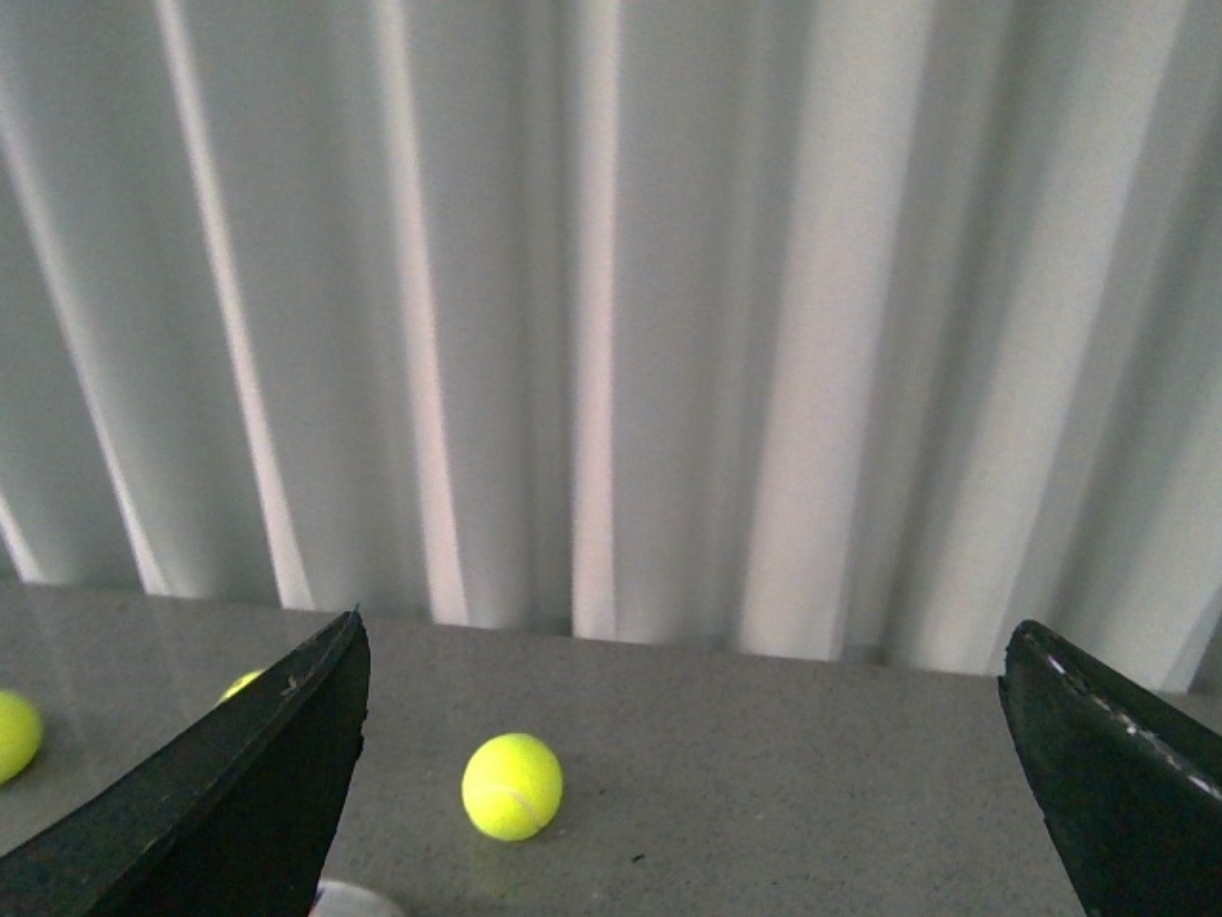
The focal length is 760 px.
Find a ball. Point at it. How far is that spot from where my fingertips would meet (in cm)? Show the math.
Where the fingertips would meet: at (671, 638), depth ≈ 10.0 cm
Ball: at (516, 778), depth ≈ 49.7 cm
Ahead = object depth − fingertip depth = 49.7 − 10.0 = 39.7 cm
Right of the fingertips ≈ -7.0 cm
Down from the fingertips ≈ 18.1 cm
Distance = √(ahead² + right² + down²) = √(39.7² + (-7.0)² + 18.1²) = 44.2 cm
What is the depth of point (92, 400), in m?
0.643
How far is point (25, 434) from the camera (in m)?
0.687
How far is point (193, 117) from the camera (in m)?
0.524
